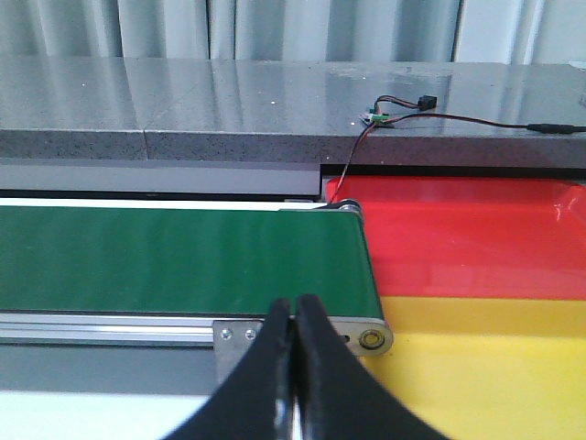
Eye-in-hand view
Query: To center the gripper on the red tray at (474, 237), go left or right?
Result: right
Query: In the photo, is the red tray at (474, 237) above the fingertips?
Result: yes
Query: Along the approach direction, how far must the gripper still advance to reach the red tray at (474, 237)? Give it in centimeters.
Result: ~37.1 centimeters
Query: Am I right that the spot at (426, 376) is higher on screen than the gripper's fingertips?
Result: no
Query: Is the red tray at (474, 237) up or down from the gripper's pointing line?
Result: down
